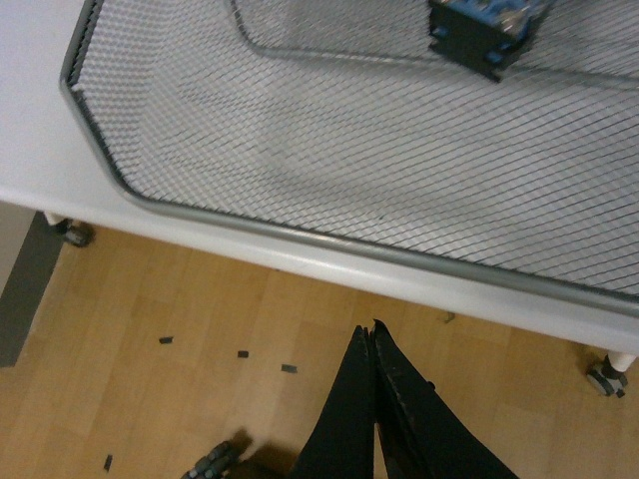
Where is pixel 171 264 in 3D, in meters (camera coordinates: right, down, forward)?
(-0.411, 0.057, 1.097)

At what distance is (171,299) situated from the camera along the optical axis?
107.2cm

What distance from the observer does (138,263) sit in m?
1.120

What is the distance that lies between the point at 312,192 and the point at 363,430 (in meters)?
0.206

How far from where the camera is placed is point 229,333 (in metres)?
1.016

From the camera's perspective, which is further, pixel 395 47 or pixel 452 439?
pixel 395 47

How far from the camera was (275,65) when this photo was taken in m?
0.286

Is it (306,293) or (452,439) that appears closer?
(452,439)

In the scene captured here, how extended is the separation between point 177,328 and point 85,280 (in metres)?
0.338

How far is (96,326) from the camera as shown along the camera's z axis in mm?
1105

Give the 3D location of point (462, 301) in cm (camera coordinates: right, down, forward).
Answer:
(8.2, 3.3, 22.7)

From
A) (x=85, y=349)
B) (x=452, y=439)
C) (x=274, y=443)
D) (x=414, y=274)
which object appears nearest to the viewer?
(x=452, y=439)

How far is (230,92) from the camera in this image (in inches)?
11.40

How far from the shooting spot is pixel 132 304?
3.593 feet

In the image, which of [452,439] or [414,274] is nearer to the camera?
[452,439]

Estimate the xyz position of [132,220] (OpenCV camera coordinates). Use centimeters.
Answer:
(-13.6, -1.8, 28.7)

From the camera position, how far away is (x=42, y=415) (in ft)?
3.566

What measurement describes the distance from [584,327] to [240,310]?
0.893 metres

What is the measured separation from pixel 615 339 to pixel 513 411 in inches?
29.64

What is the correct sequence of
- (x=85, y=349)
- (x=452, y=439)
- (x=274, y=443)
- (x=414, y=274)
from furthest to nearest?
(x=85, y=349)
(x=274, y=443)
(x=414, y=274)
(x=452, y=439)

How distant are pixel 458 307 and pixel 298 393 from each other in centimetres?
80.0

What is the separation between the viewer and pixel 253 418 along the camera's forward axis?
958 mm

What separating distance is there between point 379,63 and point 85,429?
1.200 metres
